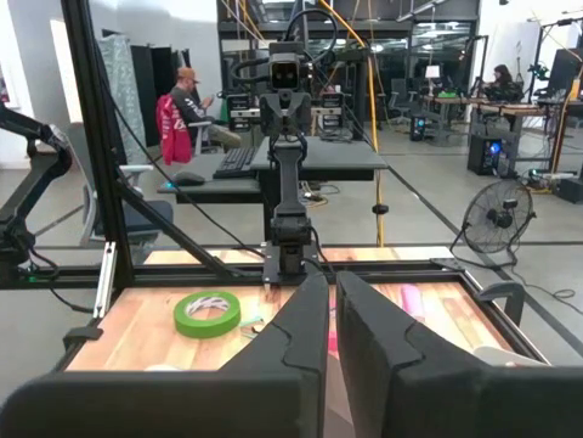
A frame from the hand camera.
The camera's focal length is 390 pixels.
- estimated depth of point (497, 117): 4.68 meters.
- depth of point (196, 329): 0.67 meters.
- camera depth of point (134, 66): 4.79 meters.
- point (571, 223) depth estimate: 3.42 meters.
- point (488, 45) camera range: 4.92 meters.
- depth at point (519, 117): 4.40 meters.
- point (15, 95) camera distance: 4.37 meters.
